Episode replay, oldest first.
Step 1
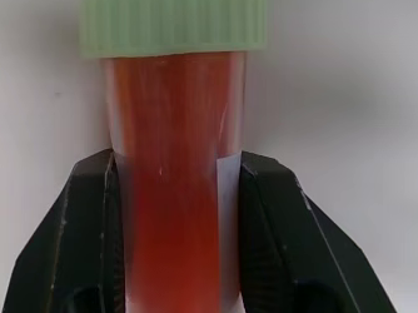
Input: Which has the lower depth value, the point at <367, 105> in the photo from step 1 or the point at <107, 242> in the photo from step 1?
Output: the point at <107, 242> in the photo from step 1
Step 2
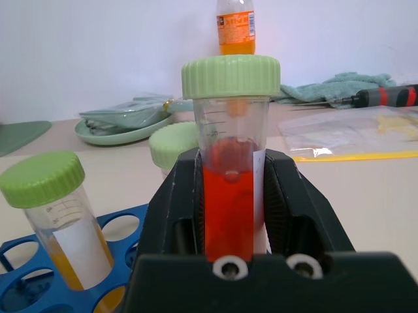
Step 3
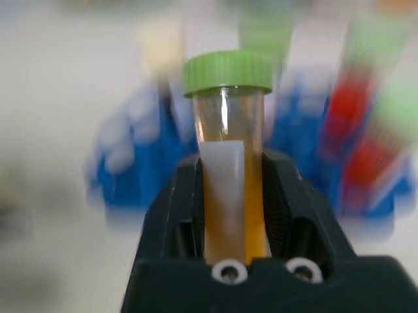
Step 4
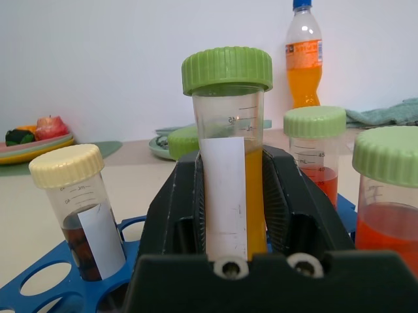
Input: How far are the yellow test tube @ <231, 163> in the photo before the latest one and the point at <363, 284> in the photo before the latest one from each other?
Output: 49 mm
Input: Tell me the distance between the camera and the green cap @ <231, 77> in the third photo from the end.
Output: 73 mm
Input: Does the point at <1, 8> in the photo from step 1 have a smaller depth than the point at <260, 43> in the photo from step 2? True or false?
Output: true
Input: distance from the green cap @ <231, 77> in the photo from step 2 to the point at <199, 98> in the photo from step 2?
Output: 12 mm
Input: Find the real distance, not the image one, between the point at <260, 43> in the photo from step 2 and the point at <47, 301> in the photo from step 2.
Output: 525 mm
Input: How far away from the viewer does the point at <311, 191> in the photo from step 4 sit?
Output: 76 mm
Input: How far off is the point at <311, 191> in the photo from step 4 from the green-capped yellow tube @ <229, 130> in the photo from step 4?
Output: 32 mm
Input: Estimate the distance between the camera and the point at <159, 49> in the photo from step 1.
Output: 76 mm
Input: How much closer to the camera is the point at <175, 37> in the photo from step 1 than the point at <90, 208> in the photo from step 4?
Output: 62 mm
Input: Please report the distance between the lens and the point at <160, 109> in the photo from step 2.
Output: 443 mm
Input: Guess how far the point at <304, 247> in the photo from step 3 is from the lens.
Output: 68 mm
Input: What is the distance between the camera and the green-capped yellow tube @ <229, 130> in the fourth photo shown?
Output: 87 mm
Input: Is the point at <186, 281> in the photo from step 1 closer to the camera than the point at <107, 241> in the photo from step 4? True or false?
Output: true
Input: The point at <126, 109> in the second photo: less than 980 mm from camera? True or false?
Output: true
